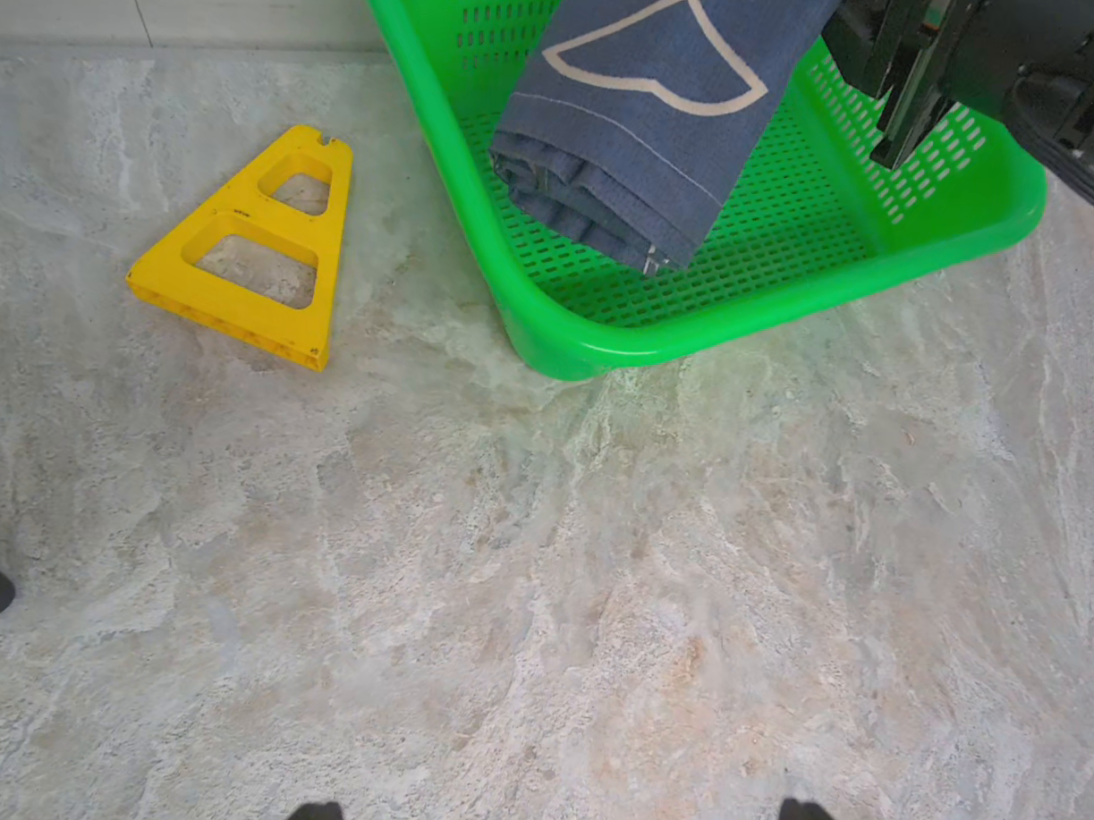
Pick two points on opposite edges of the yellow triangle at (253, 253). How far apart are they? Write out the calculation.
True span ≈ 11.7 cm
Edges: (222, 332), (305, 126)
Span in pixels = √((305 - 222)² + (332 - 126)²) = 222 px
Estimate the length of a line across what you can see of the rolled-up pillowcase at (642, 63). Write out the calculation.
True span ≈ 9.8 cm
Edges: (552, 13), (764, 132)
Span in pixels = √((764 - 552)² + (132 - 13)²) = 243 px
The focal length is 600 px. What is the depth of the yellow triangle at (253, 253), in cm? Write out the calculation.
Depth = focal length × true span / span in pixels = 600 × 11.7 / 222 = 31.6 cm
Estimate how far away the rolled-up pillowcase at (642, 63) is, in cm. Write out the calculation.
Depth = focal length × true span / span in pixels = 600 × 9.8 / 243 = 24.2 cm
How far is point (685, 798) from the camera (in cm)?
29.5
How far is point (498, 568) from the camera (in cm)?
29.9
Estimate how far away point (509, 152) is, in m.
0.248
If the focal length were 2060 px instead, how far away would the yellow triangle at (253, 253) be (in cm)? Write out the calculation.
Depth = focal length × true span / span in pixels = 2060 × 11.7 / 222 = 108.6 cm
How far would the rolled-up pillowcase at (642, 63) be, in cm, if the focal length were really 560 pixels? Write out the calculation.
Depth = focal length × true span / span in pixels = 560 × 9.8 / 243 = 22.6 cm
